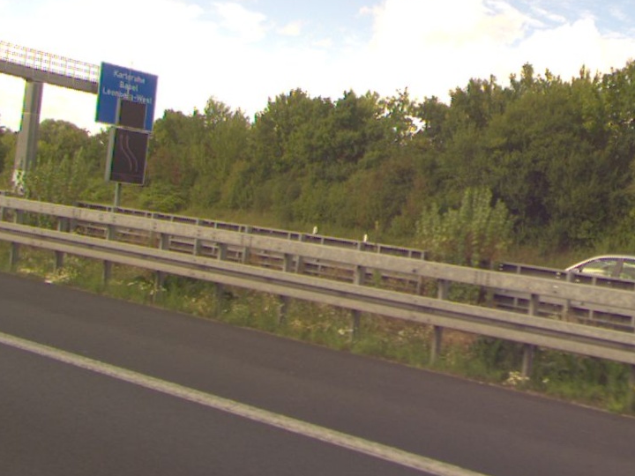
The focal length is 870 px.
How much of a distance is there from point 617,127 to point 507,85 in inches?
445

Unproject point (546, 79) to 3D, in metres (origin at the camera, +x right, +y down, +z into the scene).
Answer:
(13.64, -9.17, 50.62)

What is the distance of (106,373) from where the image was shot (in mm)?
7878

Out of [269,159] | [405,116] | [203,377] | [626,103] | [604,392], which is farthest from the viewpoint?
[269,159]

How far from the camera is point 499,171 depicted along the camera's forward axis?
45.1 meters

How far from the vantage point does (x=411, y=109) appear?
6280 centimetres

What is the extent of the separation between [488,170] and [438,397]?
39.8 meters

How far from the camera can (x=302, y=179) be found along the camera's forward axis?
68079 mm

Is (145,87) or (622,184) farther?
(145,87)

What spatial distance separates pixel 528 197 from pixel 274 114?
34.8 m

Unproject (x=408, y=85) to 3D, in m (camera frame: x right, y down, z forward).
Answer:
(6.73, -10.63, 63.38)

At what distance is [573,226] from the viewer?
4302 cm

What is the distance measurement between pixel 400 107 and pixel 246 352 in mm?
55129

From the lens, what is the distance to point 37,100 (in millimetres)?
53237

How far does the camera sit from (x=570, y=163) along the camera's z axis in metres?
42.8

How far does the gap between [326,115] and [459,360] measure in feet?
193

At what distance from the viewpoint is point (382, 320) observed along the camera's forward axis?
11.9 metres

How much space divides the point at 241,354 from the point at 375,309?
7.04ft

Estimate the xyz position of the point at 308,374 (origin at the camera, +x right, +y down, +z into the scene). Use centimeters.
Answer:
(-6, 130, 880)

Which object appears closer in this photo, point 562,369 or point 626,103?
point 562,369

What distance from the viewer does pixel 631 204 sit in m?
41.6

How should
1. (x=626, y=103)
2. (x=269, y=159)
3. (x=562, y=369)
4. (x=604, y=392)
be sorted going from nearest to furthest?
1. (x=604, y=392)
2. (x=562, y=369)
3. (x=626, y=103)
4. (x=269, y=159)

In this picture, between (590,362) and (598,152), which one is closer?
(590,362)
